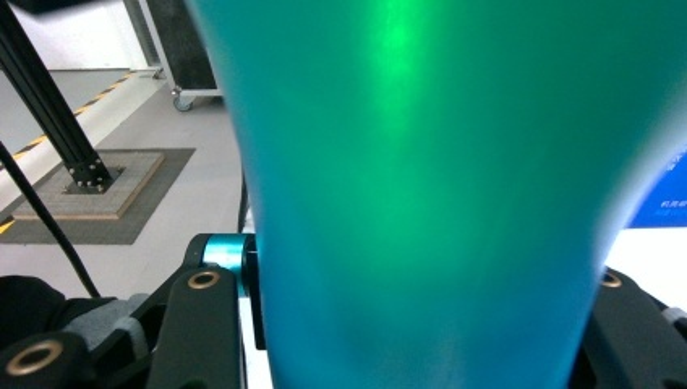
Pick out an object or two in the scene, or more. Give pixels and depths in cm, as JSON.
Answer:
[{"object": "bottle", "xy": [422, 195], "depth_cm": 4.8}]

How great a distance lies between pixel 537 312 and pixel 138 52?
378.1cm

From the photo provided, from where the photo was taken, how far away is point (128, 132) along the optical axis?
212.5 centimetres

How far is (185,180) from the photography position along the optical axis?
5.531 ft

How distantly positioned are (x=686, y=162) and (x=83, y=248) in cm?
166.3

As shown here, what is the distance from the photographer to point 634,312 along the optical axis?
0.07 meters

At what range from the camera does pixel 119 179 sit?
1.67 meters

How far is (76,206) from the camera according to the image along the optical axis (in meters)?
1.52

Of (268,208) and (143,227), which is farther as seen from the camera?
(143,227)

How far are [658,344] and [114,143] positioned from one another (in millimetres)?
2413

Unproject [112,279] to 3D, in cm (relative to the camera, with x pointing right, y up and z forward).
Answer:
(-79.9, -29.8, 121.2)

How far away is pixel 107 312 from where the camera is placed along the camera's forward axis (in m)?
0.32

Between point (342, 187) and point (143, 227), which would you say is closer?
point (342, 187)

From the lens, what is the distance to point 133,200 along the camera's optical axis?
1576mm

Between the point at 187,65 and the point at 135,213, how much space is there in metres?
1.07

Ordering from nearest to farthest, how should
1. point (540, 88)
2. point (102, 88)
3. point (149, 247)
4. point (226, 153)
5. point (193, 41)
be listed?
point (540, 88)
point (149, 247)
point (226, 153)
point (193, 41)
point (102, 88)

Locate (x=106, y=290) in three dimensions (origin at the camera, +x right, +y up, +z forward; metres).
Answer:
(-0.797, -0.327, 1.176)

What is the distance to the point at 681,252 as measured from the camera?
266 mm
